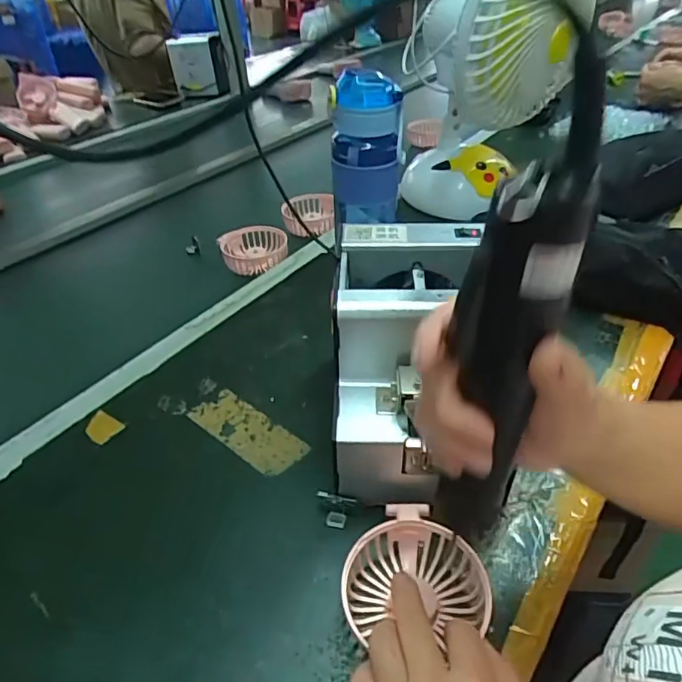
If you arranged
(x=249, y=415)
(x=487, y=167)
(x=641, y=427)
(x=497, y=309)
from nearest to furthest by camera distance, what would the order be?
1. (x=497, y=309)
2. (x=641, y=427)
3. (x=249, y=415)
4. (x=487, y=167)

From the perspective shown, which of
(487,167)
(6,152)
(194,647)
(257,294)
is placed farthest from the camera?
(6,152)

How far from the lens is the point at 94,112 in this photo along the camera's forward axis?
1185 mm

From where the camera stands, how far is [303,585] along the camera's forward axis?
1.157ft

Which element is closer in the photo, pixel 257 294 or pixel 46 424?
pixel 46 424

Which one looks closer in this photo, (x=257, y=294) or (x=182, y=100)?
(x=257, y=294)

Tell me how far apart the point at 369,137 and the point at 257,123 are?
89.4 cm

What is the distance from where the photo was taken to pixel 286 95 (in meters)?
1.298

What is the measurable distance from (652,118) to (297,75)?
0.904 meters

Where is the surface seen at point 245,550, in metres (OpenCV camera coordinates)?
(-0.069, 0.151, 0.375)

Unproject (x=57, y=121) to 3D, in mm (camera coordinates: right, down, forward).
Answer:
(-613, -475, 1126)

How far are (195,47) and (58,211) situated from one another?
51.5cm

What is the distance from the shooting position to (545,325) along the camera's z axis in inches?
8.72

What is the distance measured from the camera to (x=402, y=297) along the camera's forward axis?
350 millimetres

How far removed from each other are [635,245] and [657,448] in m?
0.338

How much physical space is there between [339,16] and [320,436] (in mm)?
1546

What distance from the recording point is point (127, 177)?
3.805ft

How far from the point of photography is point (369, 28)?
1.637 metres

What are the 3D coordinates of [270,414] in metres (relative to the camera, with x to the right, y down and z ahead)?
(-0.063, 0.066, 0.468)

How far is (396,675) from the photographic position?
0.264m

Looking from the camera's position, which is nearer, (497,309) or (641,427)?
(497,309)

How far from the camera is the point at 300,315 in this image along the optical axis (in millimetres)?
565

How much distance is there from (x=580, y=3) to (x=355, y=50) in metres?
1.309
